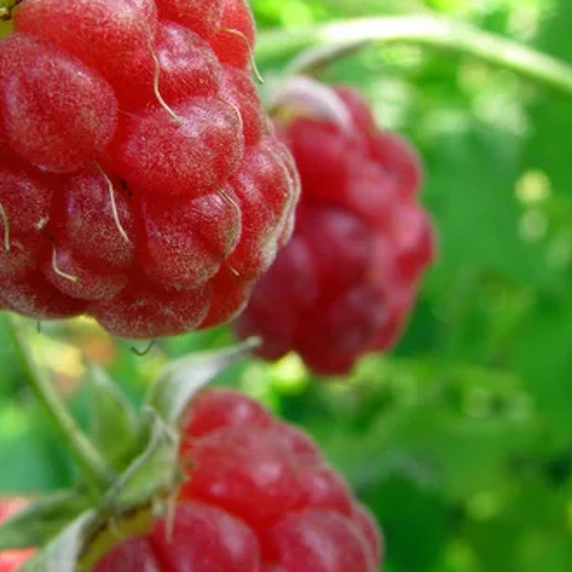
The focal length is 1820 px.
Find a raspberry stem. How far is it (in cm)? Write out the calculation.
Pixel: (61, 415)
Edge pixels: (7, 316), (104, 491)
Span in the image = √((104 - 7)² + (491 - 316)²) = 200 px
Actual span ≈ 1.1 cm
Depth = focal length × actual span / span in the image = 1820 × 1.1 / 200 = 10.0 cm
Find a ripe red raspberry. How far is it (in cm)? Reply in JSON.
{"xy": [91, 155], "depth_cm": 7.6}
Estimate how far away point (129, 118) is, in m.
0.076
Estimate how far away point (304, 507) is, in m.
0.099
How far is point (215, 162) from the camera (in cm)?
7.6
